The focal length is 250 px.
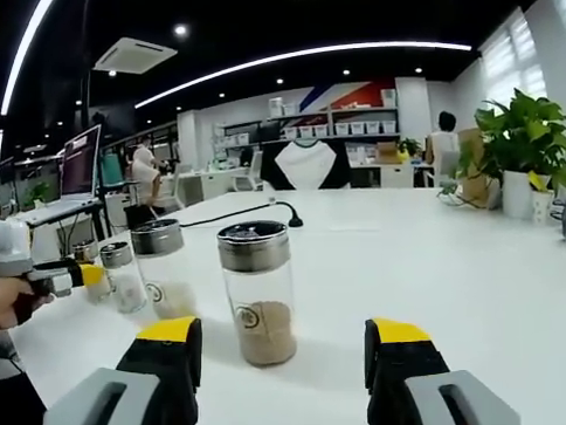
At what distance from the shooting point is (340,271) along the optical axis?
14.06 inches

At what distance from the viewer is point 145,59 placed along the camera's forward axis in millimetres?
2428

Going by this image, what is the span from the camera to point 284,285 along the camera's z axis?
0.588 ft

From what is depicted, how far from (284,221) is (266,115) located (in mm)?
5110

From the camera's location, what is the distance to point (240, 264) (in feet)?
0.54

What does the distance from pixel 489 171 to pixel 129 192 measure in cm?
272.1

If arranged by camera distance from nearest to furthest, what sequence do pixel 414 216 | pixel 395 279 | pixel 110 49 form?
pixel 395 279 → pixel 414 216 → pixel 110 49

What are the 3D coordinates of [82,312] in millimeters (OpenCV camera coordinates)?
(-292, 146, 249)

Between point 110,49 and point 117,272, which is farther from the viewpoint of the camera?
point 110,49

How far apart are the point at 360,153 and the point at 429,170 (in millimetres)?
1026

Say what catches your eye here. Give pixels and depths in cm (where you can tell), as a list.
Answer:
- taller bottle [259,295]: 17.0 cm
- potted plant [524,152]

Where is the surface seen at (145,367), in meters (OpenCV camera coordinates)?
(-0.046, 0.052, 0.061)

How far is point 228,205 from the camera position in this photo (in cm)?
96.2

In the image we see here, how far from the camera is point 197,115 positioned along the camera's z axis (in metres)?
5.57

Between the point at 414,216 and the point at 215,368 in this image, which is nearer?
the point at 215,368

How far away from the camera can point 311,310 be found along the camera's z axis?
0.883 ft

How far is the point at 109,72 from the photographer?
2.56 metres

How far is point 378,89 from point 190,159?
452.2 cm
